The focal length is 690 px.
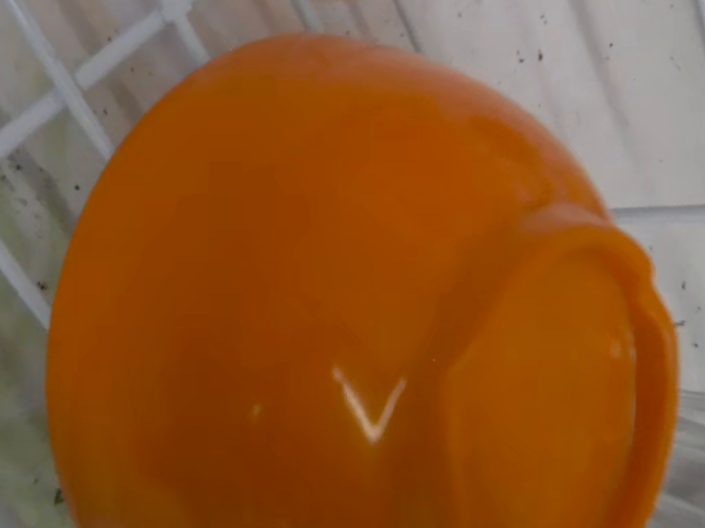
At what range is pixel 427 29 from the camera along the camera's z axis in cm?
20.1

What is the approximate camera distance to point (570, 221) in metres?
0.11

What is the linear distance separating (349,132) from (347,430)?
0.127 ft

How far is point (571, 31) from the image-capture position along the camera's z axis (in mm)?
246

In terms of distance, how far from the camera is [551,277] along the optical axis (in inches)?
4.08

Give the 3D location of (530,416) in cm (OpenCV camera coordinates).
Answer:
(2.3, 2.0, 10.4)

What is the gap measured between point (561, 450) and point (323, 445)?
0.04 metres

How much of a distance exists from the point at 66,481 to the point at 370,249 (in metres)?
0.06

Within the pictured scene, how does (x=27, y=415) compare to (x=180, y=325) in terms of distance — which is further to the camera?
(x=27, y=415)

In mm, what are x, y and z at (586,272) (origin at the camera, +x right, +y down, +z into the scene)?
(32, 1, 110)

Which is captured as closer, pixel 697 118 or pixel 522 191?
pixel 522 191

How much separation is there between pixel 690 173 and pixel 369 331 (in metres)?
0.25

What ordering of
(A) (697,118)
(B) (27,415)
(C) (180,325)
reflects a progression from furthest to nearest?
(A) (697,118), (B) (27,415), (C) (180,325)

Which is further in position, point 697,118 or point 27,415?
point 697,118

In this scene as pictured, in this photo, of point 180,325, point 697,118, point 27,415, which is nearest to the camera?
point 180,325

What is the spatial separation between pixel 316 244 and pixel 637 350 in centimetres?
5.8

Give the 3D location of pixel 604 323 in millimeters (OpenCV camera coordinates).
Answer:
(36, 8, 115)

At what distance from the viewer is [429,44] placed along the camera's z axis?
20.2 centimetres

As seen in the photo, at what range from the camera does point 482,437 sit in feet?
0.32

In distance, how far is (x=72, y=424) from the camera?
10.2 cm

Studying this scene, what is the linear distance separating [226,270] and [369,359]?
0.072 ft

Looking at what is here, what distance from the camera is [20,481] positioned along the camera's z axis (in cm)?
13.1

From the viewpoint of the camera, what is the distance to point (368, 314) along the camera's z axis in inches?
3.58
